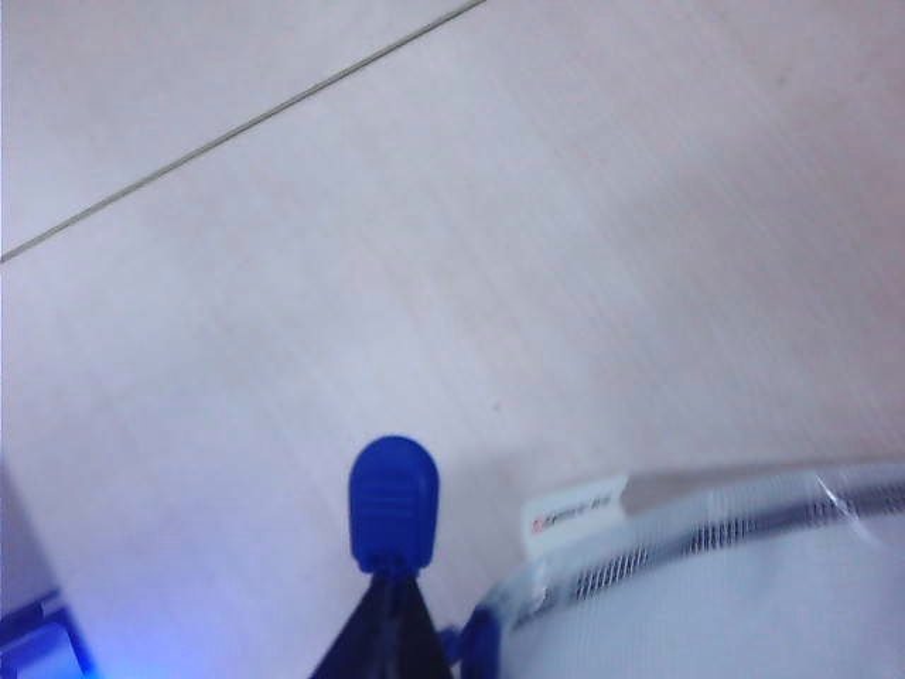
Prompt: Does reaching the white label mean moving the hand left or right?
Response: right

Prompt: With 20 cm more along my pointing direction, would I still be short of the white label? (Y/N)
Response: N.

